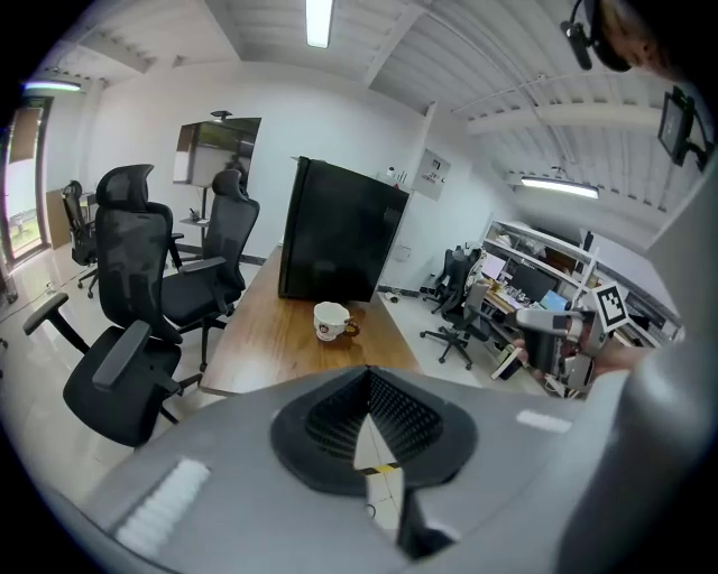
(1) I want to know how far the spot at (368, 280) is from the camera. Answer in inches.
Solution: roughly 26.4 in
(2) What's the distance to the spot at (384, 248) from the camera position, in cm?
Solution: roughly 61.9 cm
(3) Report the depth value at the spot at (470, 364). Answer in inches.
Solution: roughly 61.2 in
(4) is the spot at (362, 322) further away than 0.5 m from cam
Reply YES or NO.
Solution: YES
